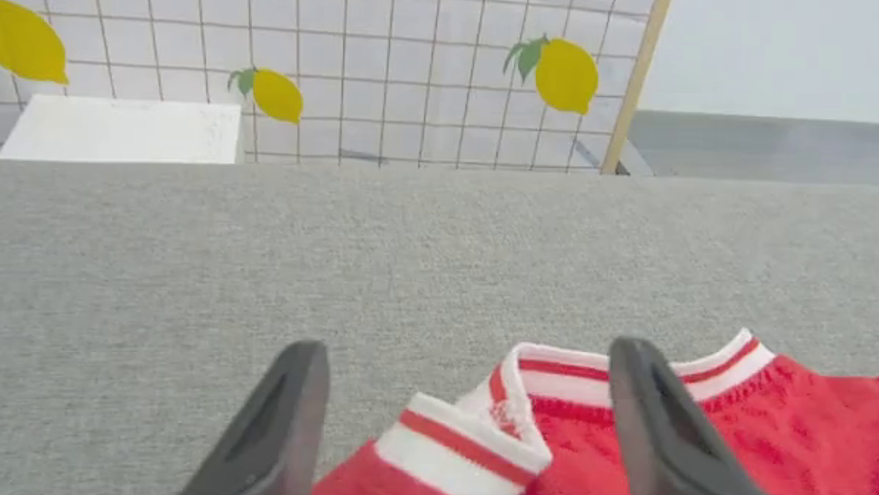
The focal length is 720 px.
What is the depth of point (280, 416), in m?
0.091
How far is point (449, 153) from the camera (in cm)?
88.4
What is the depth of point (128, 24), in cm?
72.3
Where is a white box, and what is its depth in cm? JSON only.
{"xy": [118, 128], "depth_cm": 74.1}
